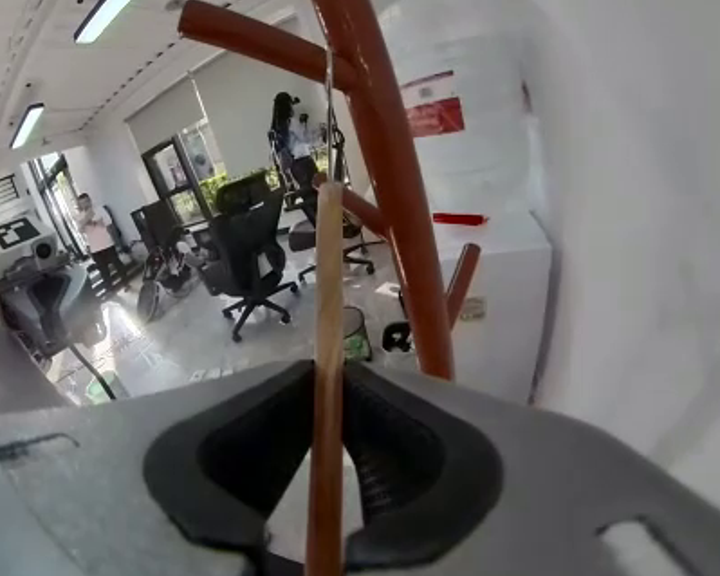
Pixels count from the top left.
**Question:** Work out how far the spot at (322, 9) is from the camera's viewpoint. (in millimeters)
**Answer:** approximately 99 millimeters

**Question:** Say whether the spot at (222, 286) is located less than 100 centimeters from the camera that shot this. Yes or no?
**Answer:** no

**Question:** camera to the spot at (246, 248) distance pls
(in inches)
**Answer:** approximately 58.8 inches

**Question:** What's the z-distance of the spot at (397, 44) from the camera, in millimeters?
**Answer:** approximately 359 millimeters

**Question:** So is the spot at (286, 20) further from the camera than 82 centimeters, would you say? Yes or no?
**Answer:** yes

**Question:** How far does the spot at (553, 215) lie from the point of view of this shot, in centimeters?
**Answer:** approximately 44.8 centimeters

